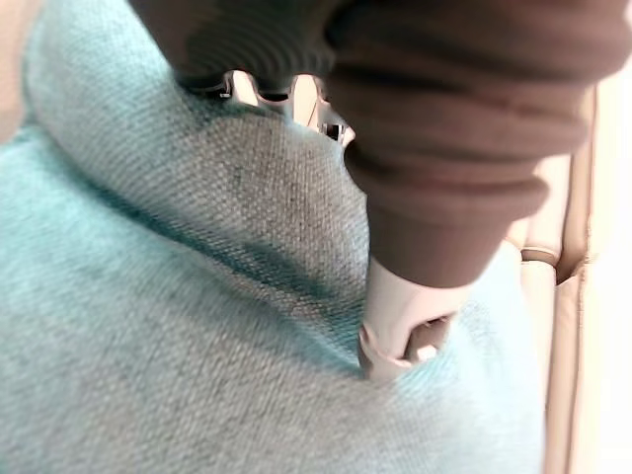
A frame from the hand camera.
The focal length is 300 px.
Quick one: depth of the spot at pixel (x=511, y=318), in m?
Relative to the camera, the spot at pixel (x=511, y=318) sits at a depth of 0.136 metres.
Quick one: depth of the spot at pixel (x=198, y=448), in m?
Relative to the camera, the spot at pixel (x=198, y=448) sits at a depth of 0.095 metres.
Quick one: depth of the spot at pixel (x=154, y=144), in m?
Relative to the camera, the spot at pixel (x=154, y=144) sits at a depth of 0.110 metres.
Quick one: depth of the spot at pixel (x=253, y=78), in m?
Relative to the camera, the spot at pixel (x=253, y=78) sits at a depth of 0.097 metres.
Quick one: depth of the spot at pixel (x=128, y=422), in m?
Relative to the camera, the spot at pixel (x=128, y=422) sits at a depth of 0.096 metres.
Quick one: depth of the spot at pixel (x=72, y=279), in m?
Relative to the camera, the spot at pixel (x=72, y=279) sits at a depth of 0.111 metres.
